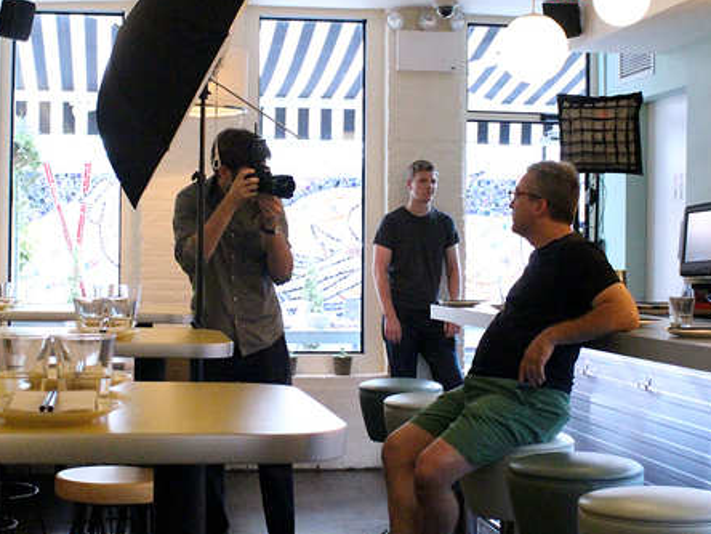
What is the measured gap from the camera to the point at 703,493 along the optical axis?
2.26 meters

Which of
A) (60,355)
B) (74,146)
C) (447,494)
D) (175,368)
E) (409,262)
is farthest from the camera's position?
(74,146)

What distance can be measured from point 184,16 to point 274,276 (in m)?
1.36

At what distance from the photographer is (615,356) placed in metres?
3.84

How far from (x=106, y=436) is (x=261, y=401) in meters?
0.41

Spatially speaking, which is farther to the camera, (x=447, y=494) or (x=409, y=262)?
(x=409, y=262)

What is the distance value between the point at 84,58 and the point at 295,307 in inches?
86.8

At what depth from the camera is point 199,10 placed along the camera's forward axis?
265 cm

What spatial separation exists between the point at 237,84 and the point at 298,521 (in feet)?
6.99

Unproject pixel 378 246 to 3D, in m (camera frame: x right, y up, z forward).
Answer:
(0.13, 0.11, 6.11)

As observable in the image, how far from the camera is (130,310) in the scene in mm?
2984

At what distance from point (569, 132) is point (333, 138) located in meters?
1.61

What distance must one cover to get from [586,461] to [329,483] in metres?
4.01

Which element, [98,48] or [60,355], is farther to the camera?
[98,48]

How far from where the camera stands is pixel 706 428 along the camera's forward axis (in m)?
3.15

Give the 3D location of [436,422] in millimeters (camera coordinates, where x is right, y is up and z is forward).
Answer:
(225, -433, 3110)

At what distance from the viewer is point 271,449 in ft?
4.58

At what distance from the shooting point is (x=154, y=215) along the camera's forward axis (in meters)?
7.06

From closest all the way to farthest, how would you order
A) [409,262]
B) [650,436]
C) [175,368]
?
1. [650,436]
2. [175,368]
3. [409,262]

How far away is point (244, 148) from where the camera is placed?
363cm

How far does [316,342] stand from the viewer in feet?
24.8

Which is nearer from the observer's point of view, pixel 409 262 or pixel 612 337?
pixel 612 337

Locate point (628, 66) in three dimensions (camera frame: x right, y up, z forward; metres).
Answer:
(1.88, 1.38, 7.76)
